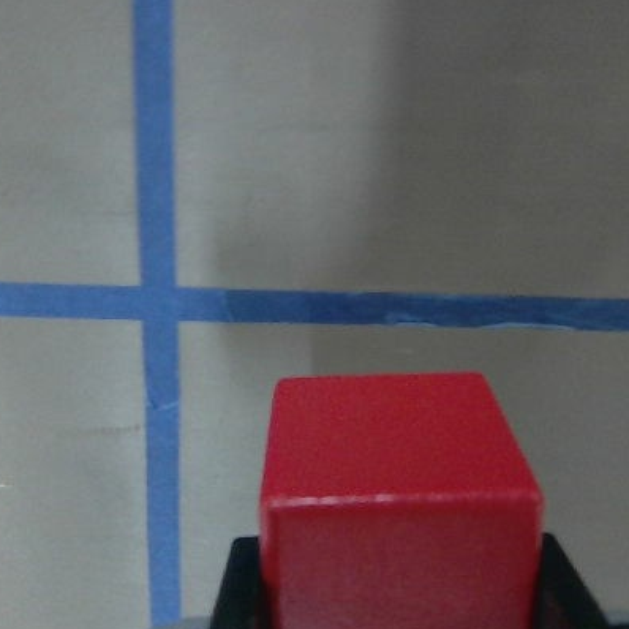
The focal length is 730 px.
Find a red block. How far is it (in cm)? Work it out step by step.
Location: (402, 495)
Opposite edges: (261, 531), (539, 531)
Size in the image = 539 - 261 = 278 px
Actual size ~ 5.0 cm
Depth = focal length * actual size / size in the image = 730 * 5.0 / 278 = 13.1 cm
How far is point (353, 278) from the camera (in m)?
0.211
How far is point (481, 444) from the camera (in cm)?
14.4
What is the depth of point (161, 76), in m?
0.191
